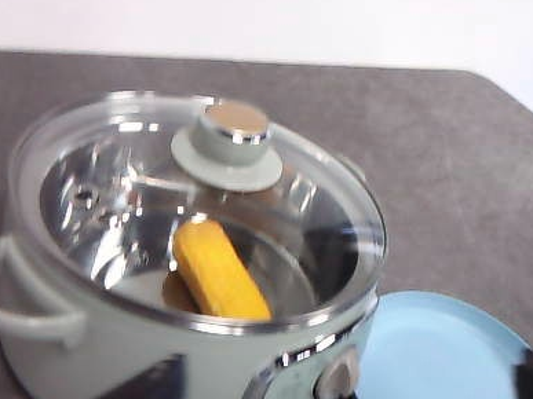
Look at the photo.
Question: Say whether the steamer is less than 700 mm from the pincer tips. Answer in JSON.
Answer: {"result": true}

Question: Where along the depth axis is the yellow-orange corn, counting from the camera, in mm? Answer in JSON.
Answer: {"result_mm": 449}

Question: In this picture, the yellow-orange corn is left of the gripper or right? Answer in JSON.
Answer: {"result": "left"}

